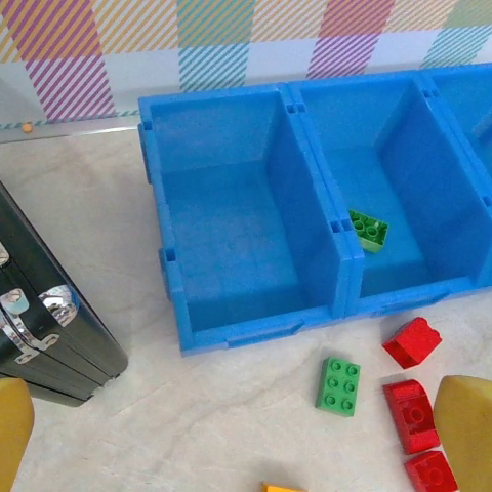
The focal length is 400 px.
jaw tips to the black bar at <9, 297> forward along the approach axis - 4 inches
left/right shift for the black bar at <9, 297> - 4 inches to the left
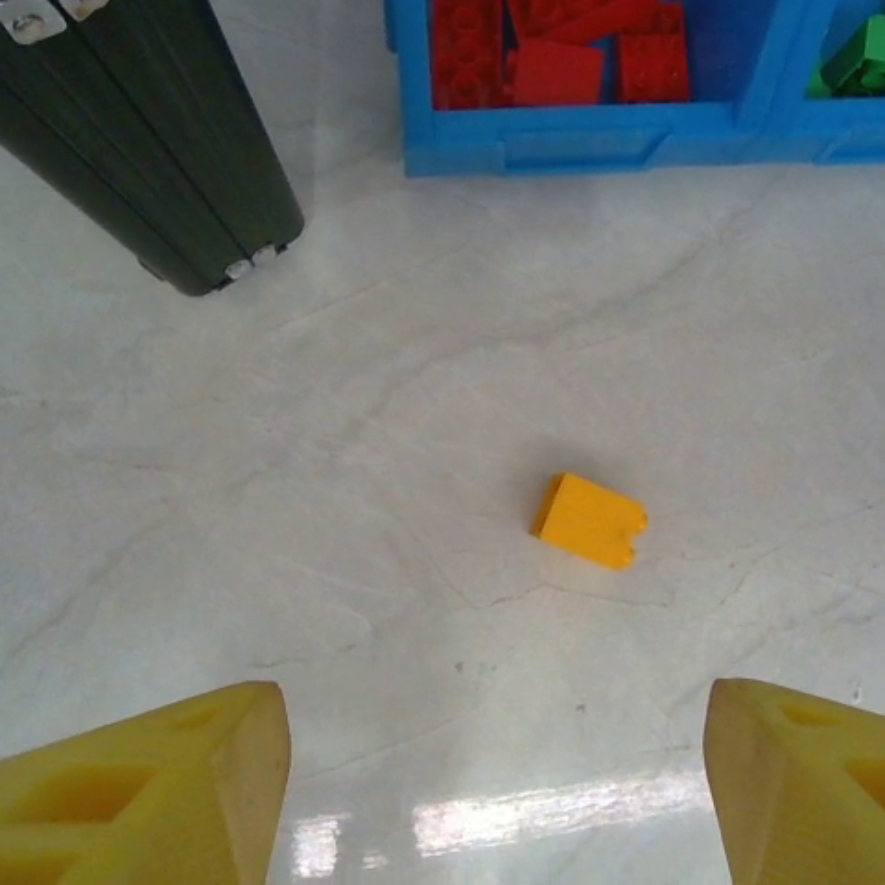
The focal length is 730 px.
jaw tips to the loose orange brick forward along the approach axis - 8 inches
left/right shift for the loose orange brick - 2 inches to the right
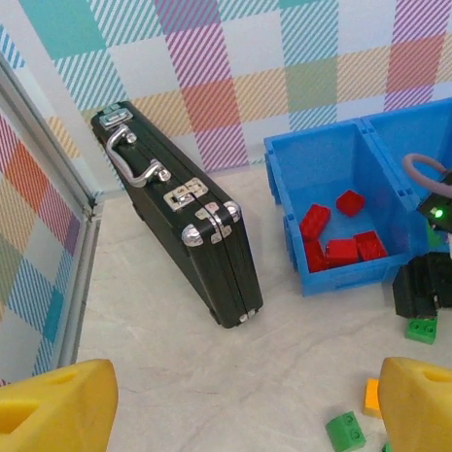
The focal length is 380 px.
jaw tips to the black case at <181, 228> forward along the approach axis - 10 inches
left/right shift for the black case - 2 inches to the left
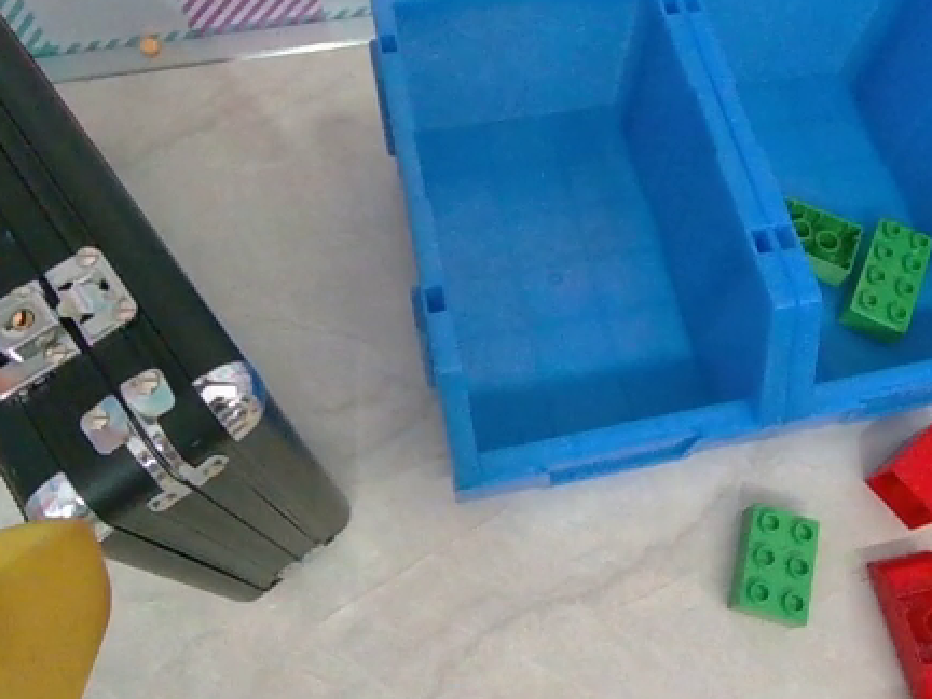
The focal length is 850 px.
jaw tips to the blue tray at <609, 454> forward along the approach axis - 9 inches
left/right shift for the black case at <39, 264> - 5 inches to the left
